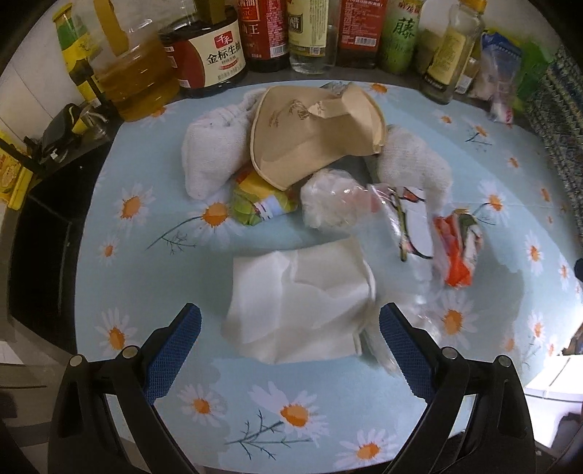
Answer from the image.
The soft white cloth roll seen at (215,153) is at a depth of 0.14 m.
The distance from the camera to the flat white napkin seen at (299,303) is 0.12 m.
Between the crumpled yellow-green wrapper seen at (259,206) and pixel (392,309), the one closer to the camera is pixel (392,309).
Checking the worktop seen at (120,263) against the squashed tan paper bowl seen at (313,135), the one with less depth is the squashed tan paper bowl.
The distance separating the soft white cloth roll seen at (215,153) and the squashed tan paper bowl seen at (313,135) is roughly 0.07 m.
